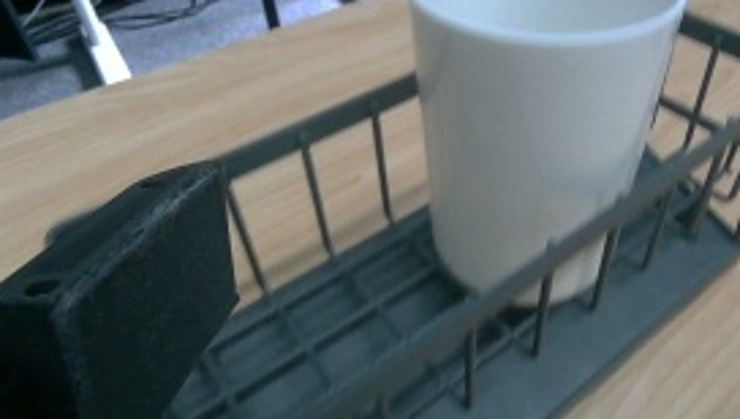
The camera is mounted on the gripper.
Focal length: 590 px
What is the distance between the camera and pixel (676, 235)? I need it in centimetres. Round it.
roughly 24 centimetres
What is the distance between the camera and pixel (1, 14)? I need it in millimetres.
roughly 1399 millimetres
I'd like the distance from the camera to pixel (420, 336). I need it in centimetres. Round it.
roughly 13 centimetres
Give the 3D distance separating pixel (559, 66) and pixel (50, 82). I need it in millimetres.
roughly 1788 millimetres
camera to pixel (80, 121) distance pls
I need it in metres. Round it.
roughly 0.40 metres
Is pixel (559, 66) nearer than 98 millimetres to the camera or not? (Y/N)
N
